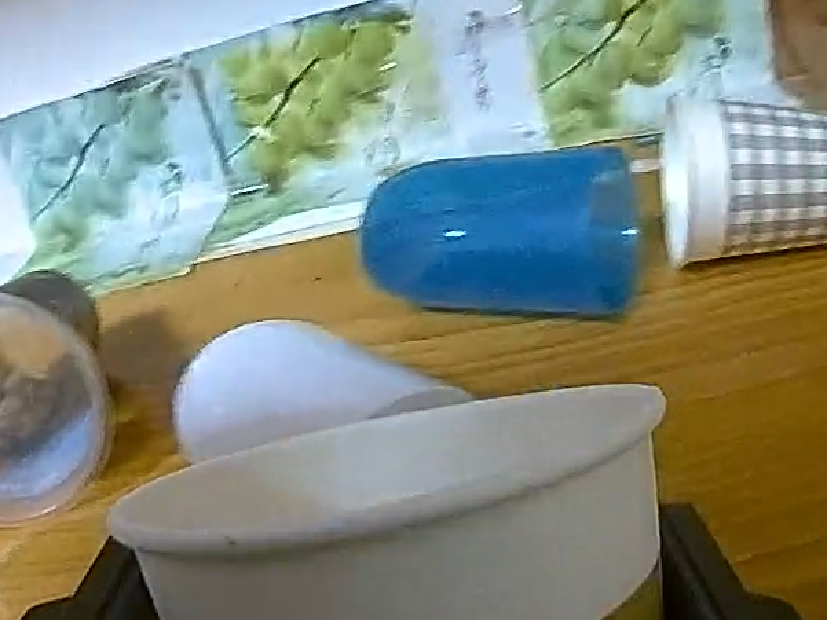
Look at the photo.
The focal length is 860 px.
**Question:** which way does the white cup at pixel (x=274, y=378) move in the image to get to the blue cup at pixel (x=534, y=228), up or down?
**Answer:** Up.

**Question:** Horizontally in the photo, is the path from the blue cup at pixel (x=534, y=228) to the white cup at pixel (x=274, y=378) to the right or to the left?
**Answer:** Left.

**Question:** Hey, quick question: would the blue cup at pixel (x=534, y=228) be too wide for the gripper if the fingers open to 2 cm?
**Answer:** Yes.

